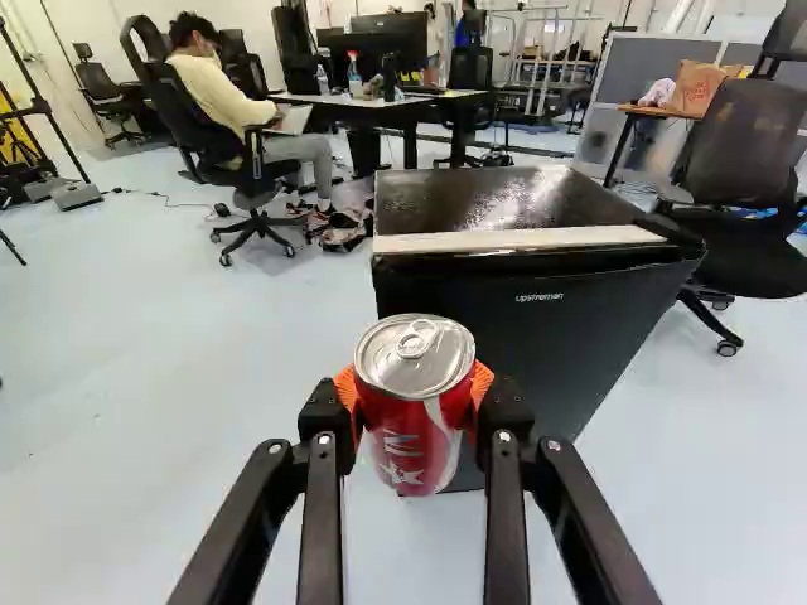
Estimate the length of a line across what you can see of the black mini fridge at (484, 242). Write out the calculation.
Real span ≈ 60.9 cm
Edges: (384, 171), (636, 351)
Span in pixels = √((636 − 384)² + (351 − 171)²) = 310 px
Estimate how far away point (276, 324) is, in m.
1.491
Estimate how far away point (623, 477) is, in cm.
93.0
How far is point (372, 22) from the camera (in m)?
2.033
